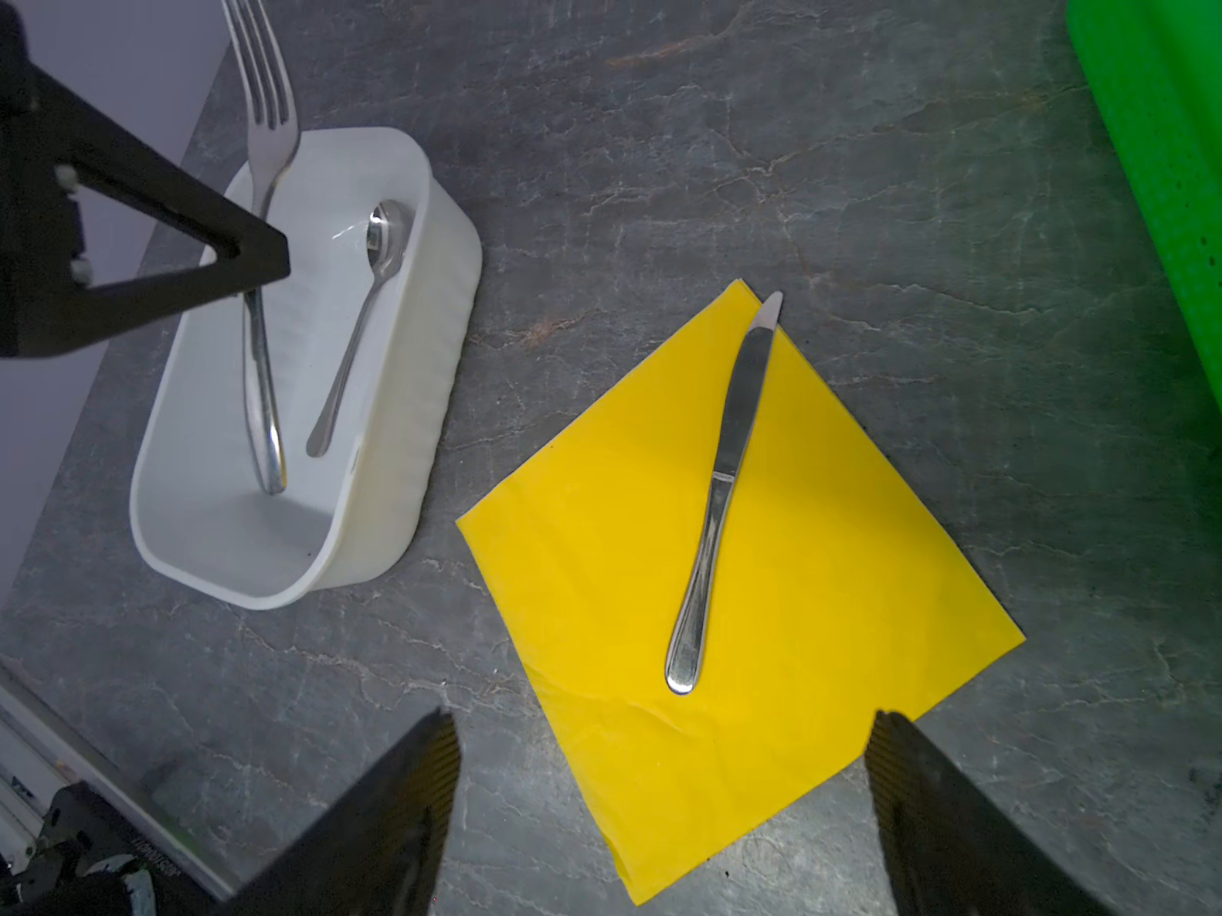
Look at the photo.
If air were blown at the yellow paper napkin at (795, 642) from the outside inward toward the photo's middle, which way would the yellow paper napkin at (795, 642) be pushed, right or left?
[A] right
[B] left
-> [B]
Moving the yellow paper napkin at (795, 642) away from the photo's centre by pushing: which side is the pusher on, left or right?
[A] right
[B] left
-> [B]
